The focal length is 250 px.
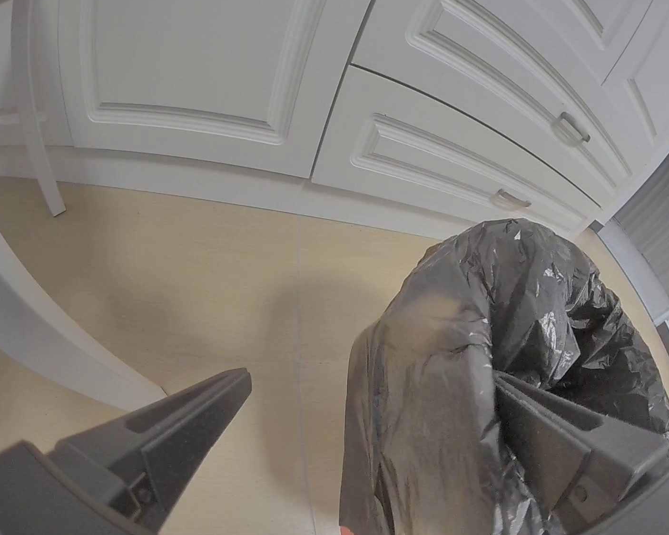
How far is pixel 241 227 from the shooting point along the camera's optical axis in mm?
385

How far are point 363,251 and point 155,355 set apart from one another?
0.346 metres

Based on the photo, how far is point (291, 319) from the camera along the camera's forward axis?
0.325 meters

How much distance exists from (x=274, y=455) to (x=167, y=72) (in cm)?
45.1

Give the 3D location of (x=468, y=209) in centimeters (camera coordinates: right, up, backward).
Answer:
(26.6, 11.5, -44.1)

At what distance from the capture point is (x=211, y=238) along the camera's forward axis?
0.356m

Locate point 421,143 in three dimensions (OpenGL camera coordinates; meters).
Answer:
(0.127, 0.185, -0.327)

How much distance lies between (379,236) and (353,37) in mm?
334

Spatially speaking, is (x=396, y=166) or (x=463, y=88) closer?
(x=463, y=88)

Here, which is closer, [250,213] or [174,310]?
[174,310]

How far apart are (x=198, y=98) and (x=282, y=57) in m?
0.119

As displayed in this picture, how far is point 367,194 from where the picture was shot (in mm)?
400

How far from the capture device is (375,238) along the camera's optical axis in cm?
46.6

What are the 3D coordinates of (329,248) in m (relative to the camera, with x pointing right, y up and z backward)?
(-0.010, 0.031, -0.414)

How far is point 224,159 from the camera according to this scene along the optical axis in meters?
0.327

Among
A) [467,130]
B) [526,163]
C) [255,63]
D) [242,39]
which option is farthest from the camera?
[526,163]

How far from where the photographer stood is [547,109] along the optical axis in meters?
0.258

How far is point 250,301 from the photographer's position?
0.321m

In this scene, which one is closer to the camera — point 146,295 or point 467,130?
point 146,295

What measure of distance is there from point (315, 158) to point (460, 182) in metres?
0.259

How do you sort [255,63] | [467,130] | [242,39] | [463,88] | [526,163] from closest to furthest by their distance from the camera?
[242,39] < [255,63] < [463,88] < [467,130] < [526,163]

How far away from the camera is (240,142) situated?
30.9cm

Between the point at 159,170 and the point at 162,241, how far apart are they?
0.384 feet
